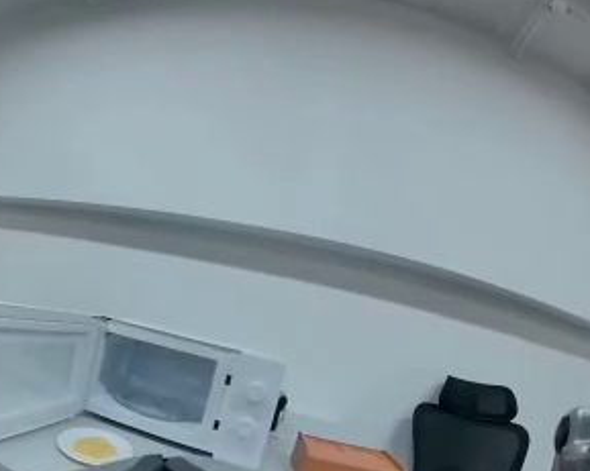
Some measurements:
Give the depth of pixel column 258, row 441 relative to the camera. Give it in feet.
1.8 ft
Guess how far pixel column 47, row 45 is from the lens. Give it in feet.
5.2 ft
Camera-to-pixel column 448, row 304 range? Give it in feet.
4.9 ft
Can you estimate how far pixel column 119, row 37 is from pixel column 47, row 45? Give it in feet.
1.9 ft
